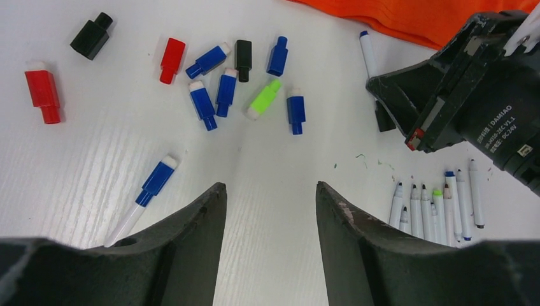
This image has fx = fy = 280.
### please estimate depth for the surface at x=481, y=115
Reply in plain English.
About 0.176 meters from the camera.

### distance from camera to the surface at x=10, y=97? Reply in plain English.
Around 0.184 meters.

### What's the range from the camera to the surface at x=318, y=137? Reply in plain English.
The depth is 0.264 meters.

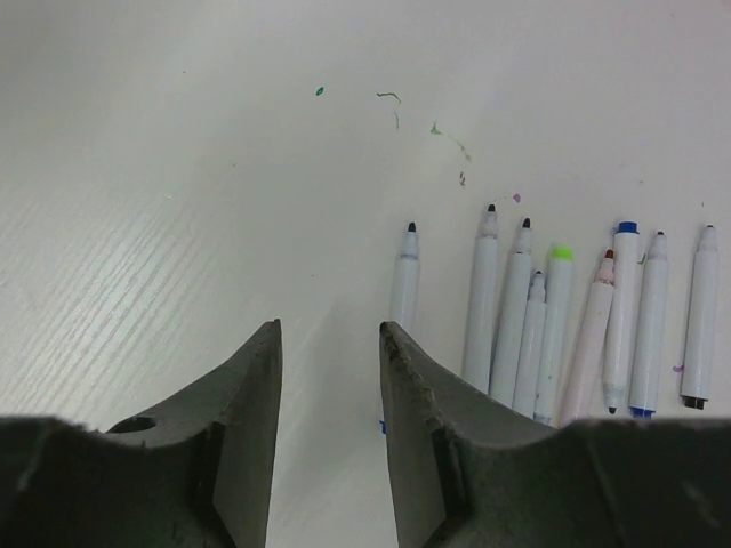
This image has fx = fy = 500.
### please estimate depth for the surface at x=288, y=199
Reply in plain English.
About 0.206 meters from the camera.

### distance from camera to the surface at x=57, y=72? Reply in plain English.
Around 0.193 meters.

### What's the range from the camera to the surface at x=424, y=453? Reply in plain English.
The depth is 0.074 meters.

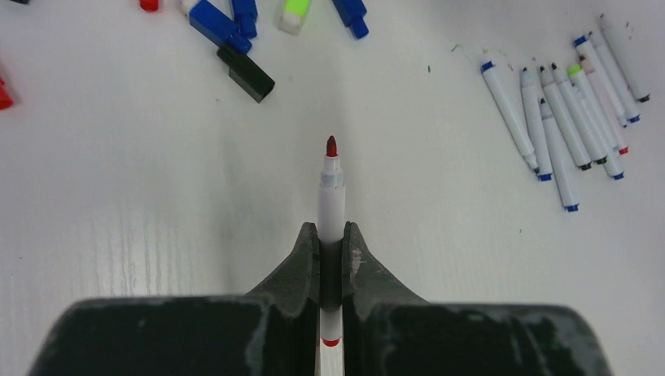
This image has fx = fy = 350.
### please estimate depth for the surface at x=631, y=152
Reply in plain English.
About 0.291 meters from the camera.

### distance from camera to the surface at x=641, y=338? Reply in plain English.
Around 0.265 meters.

### What's the range from the camera to the surface at x=66, y=42? Reply in plain English.
The depth is 0.171 meters.

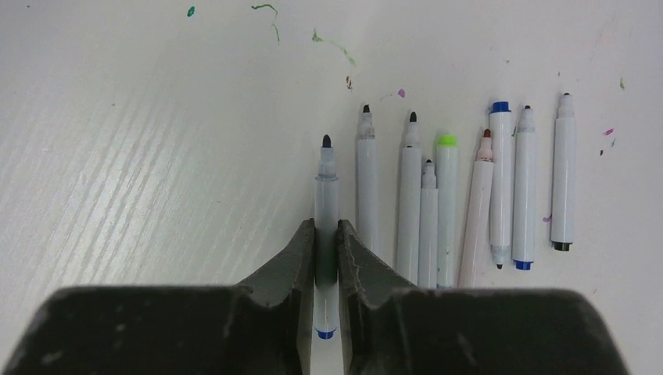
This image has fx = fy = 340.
### please estimate depth for the surface at x=249, y=36
Reply in plain English.
About 0.145 meters from the camera.

### distance from camera to the surface at x=307, y=243? Reply in plain English.
Around 0.112 meters.

### What's the range from the camera to the surface at x=449, y=257? Reply in plain English.
The depth is 0.162 meters.

